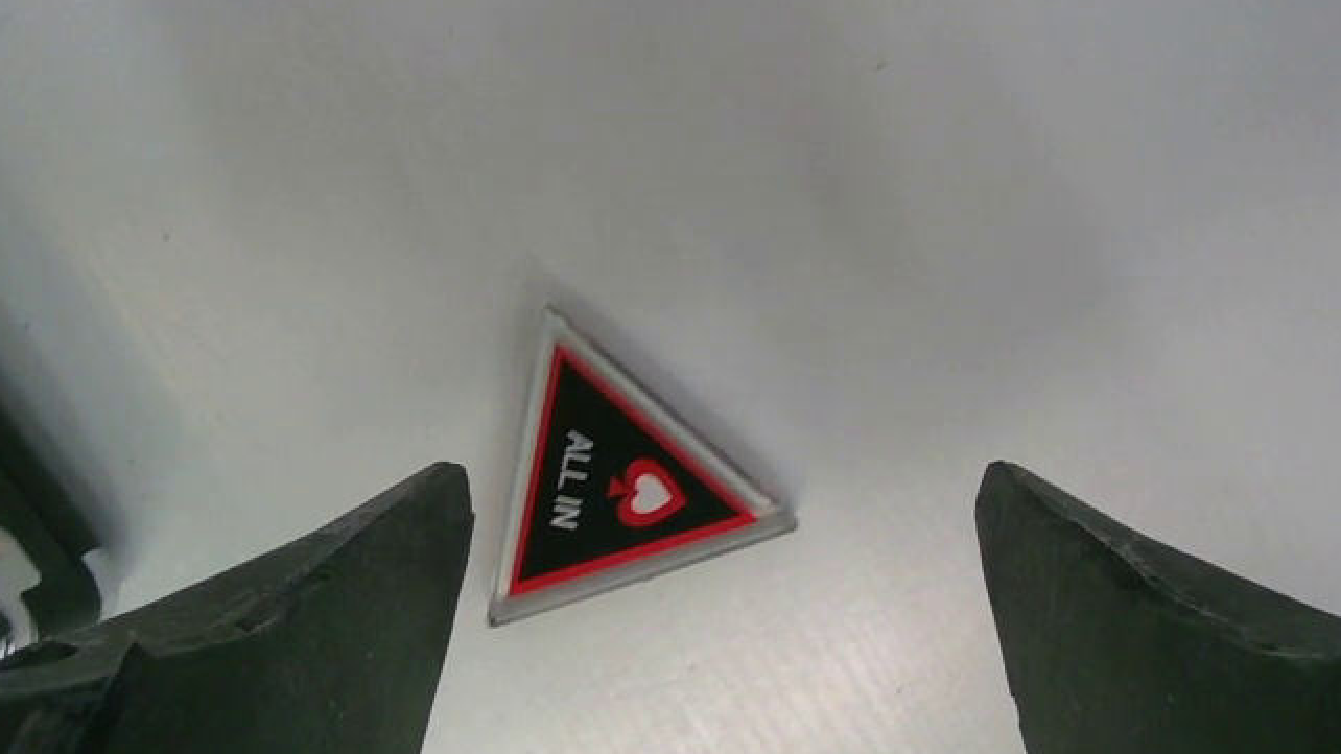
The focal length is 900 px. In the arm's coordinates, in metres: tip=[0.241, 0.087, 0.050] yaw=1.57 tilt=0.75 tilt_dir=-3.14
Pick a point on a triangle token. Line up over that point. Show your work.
Triangle token: at (638, 502)
Going straight down, the gripper lands at: (727, 424)
Gap right in the picture ≈ -0.019 m
Gap up in the picture ≈ -0.016 m
Picture right, in the arm's axes = (cos(yaw), sin(yaw)) = (cos(1.57), sin(1.57)) = (0.001, 1.000)
Picture up, in the arm's axes = (-sin(yaw), cos(yaw)) = (-1.000, 0.001)
Move = gap right × picture right + gap up × picture up = -0.019 × (0.001, 1.000) + (-0.016) × (-1.000, 0.001) = (0.016, -0.019) m
Goal = tip + move = (0.241, 0.087) + (0.016, -0.019) = (0.257, 0.068) m
Distance to move = √(0.016² + (-0.019)²) = 0.025 m
Lined up to begin with (within 0.02 m)? 0.025 ≥ 0.02, so no
